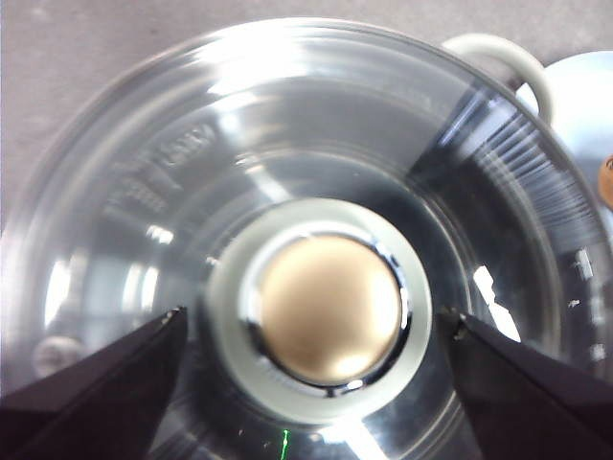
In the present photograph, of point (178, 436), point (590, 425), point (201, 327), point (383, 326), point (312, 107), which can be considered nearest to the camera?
point (590, 425)

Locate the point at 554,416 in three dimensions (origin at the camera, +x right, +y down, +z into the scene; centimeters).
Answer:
(4.5, 3.5, 8.1)

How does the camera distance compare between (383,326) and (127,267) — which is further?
(127,267)

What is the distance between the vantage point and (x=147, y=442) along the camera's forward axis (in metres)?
0.11

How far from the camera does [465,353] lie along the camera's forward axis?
0.374 feet

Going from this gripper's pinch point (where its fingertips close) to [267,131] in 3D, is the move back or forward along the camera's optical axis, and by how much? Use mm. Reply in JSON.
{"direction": "forward", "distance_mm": 59}

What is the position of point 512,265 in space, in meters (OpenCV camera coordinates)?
(0.087, 0.016, 0.192)

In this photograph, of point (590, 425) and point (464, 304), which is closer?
point (590, 425)

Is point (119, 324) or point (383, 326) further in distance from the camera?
point (119, 324)

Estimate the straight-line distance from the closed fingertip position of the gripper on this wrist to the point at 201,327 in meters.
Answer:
0.04

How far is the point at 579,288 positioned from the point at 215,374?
148mm

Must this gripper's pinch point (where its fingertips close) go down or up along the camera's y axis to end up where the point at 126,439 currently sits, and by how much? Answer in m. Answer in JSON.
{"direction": "down", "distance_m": 0.020}

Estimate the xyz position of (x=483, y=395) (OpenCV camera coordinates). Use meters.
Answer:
(0.041, 0.040, 0.106)

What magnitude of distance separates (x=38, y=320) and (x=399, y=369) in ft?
0.46

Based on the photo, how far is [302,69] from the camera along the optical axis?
0.585 feet

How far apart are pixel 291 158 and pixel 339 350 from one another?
10.7 centimetres

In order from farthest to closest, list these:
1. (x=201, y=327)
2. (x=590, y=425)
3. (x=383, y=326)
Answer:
(x=201, y=327) > (x=383, y=326) > (x=590, y=425)

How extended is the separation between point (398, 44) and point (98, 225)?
0.468 ft

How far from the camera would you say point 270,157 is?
19.7 centimetres

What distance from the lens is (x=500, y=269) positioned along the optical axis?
19.5 cm

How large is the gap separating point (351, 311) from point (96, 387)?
6.2cm

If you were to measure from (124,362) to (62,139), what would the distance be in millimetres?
122

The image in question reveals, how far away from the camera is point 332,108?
0.619 feet

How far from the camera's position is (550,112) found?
8.47 inches

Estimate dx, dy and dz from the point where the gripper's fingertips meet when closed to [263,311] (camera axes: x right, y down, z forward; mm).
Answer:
(-13, -5, -14)

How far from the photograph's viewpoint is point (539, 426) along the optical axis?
0.09 m

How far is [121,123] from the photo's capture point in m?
0.18
